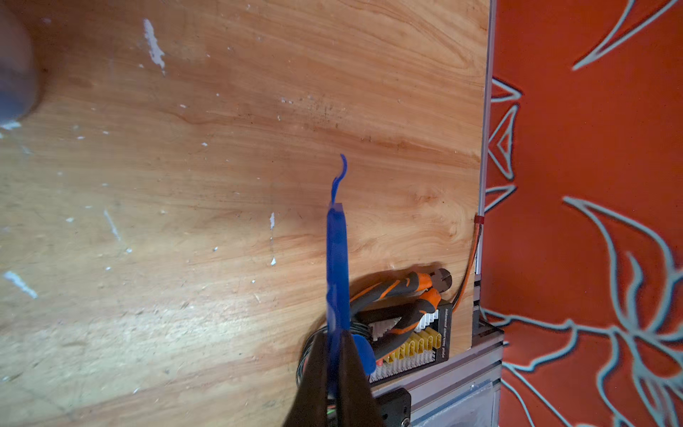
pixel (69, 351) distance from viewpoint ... 0.150 m
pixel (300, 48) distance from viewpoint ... 0.208 m
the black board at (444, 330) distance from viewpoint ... 0.289 m
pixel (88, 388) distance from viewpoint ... 0.155 m
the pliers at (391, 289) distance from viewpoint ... 0.242 m
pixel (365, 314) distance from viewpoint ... 0.244 m
